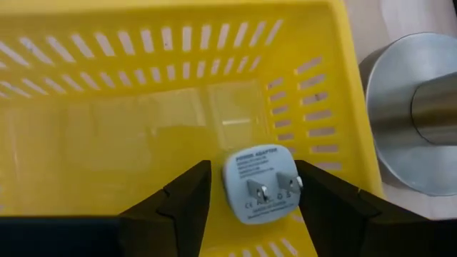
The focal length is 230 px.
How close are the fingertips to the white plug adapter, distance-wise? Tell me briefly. The separation between the fingertips and the white plug adapter measures 0.029 meters.
